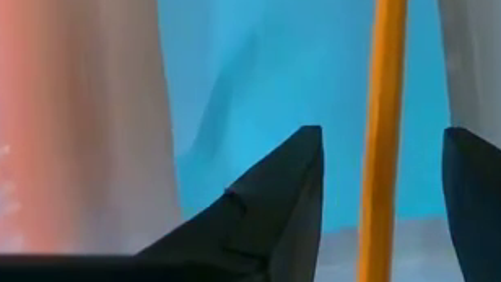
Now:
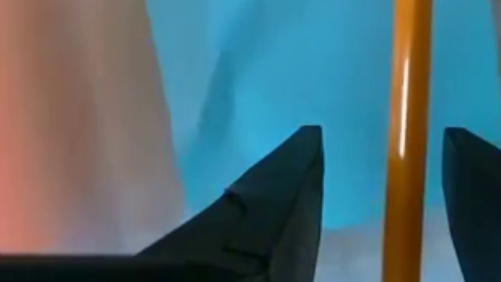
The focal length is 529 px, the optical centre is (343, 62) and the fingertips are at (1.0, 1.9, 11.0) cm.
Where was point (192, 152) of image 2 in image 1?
[188, 164]
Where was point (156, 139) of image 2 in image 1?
[160, 153]
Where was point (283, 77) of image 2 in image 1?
[270, 100]
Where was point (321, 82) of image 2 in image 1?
[301, 104]
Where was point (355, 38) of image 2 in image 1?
[331, 69]
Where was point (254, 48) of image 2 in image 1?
[247, 75]
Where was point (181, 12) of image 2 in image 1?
[189, 45]
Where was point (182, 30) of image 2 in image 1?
[189, 59]
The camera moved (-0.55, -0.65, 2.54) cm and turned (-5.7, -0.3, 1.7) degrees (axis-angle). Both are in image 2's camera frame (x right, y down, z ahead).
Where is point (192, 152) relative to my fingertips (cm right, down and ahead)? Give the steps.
In image 1: (188, 164)
Lens distortion: small
With the camera's turn undone = (188, 164) rotated by (5.7, 0.3, -1.7) degrees = (195, 115)
Parallax in y = 115 − 152 = -37 px
Pixels from centre = 115 − 62 = 53 px
Depth = (focal length × move down − pixels from centre × move ahead) ÷ parallax = (529 × (-0.65) − 53 × 2.54) ÷ (-37) = (-343.85 − 134.62) ÷ (-37) = -478.47 ÷ (-37) = 12.9 cm
Right of the camera = (x − centre x) × depth ÷ focal length = (192 − 343) × 12.9 ÷ 529 = -3.7 cm
Down from the camera = (y − centre y) × depth ÷ focal length = (152 − 62) × 12.9 ÷ 529 = 2.2 cm
From the fingertips = (right, down, depth) − fingertips = (-3.7, 2.2, 12.9) − (1.0, 1.9, 11.0) = (-4.7, 0.3, 1.9) cm
Is that point where the fingertips would close? no
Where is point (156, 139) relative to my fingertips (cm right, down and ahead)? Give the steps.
In image 1: (160, 153)
Lens distortion: small
With the camera's turn undone = (160, 153) rotated by (5.7, 0.3, -1.7) degrees = (167, 105)
Parallax in y = 105 − 139 = -34 px
Pixels from centre = 105 − 62 = 43 px
Depth = (focal length × move down − pixels from centre × move ahead) ÷ parallax = (529 × (-0.65) − 43 × 2.54) ÷ (-34) = (-343.85 − 109.22) ÷ (-34) = -453.07 ÷ (-34) = 13.3 cm
Right of the camera = (x − centre x) × depth ÷ focal length = (156 − 343) × 13.3 ÷ 529 = -4.7 cm
Down from the camera = (y − centre y) × depth ÷ focal length = (139 − 62) × 13.3 ÷ 529 = 1.9 cm
From the fingertips = (right, down, depth) − fingertips = (-4.7, 1.9, 13.3) − (1.0, 1.9, 11.0) = (-5.7, 0.0, 2.3) cm
Is that point where the fingertips would close? no
